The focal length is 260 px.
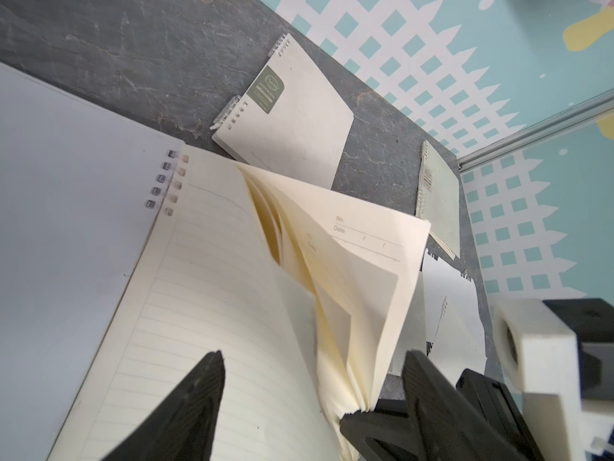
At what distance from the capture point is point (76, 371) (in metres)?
0.163

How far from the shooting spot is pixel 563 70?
1.613 feet

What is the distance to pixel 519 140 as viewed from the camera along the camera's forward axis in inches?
25.70

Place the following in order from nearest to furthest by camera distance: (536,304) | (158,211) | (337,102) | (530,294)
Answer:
(536,304)
(158,211)
(337,102)
(530,294)

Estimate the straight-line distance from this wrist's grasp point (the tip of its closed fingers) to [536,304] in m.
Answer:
0.119

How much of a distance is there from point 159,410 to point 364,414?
134 millimetres

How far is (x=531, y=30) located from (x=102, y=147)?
25.23 inches

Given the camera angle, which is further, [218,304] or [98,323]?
[218,304]

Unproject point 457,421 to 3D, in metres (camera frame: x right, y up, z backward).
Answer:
(0.037, -0.044, -0.064)

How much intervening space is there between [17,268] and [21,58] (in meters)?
0.141

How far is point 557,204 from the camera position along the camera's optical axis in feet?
1.925

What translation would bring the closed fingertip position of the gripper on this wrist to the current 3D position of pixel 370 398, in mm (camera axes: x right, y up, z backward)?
(38, -48, -63)

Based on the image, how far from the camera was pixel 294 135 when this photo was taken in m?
0.326

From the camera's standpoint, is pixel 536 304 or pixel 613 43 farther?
pixel 613 43

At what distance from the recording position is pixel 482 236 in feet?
2.298

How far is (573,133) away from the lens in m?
0.587

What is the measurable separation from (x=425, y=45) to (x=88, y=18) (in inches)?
19.00

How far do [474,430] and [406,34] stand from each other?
1.747 ft

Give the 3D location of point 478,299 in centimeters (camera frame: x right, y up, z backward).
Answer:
(37.4, -14.0, -56.1)

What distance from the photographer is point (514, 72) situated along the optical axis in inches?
19.58

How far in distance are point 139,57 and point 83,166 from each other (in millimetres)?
115

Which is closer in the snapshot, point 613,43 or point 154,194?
point 154,194

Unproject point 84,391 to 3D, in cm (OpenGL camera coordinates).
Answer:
(-13.9, -9.4, -16.4)

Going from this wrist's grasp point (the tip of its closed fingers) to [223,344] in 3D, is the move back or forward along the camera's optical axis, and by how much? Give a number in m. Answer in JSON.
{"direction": "forward", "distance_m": 0.123}

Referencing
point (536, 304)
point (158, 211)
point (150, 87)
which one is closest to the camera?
point (536, 304)

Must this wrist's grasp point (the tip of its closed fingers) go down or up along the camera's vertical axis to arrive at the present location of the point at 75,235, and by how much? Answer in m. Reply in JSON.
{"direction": "up", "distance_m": 0.045}

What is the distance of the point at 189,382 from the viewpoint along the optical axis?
0.078 meters
